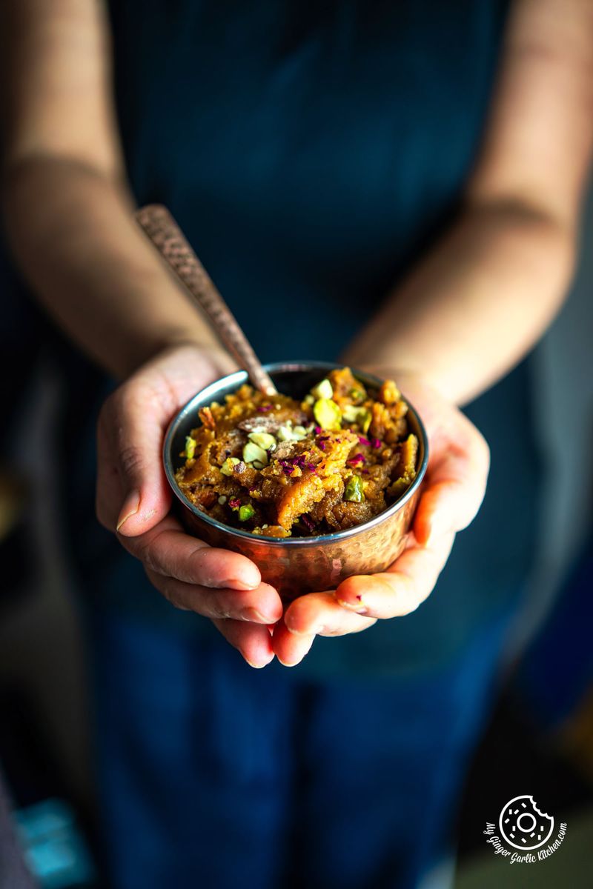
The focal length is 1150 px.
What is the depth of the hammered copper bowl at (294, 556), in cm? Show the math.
Opposite edges: (165, 475), (425, 475)
True size: about 9.2 cm
Apparent size = 425 - 165 = 260 px
Distance from the camera = focal length * true size / apparent size = 1150 * 9.2 / 260 = 40.7 cm
